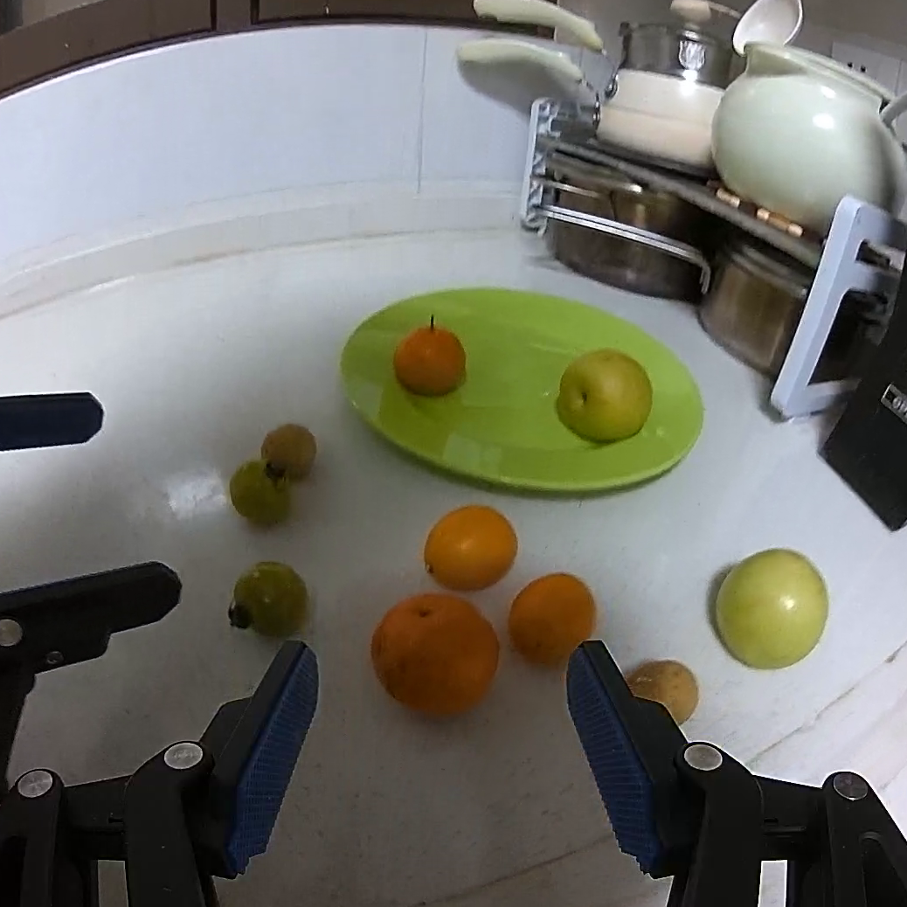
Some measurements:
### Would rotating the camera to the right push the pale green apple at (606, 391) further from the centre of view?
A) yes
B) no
B

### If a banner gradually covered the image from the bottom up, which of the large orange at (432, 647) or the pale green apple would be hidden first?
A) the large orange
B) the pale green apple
A

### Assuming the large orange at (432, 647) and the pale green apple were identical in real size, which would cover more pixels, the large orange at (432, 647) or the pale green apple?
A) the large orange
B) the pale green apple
A

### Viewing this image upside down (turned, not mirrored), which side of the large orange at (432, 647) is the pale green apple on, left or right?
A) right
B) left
B

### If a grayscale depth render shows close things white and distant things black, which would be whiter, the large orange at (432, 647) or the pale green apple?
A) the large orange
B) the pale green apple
A

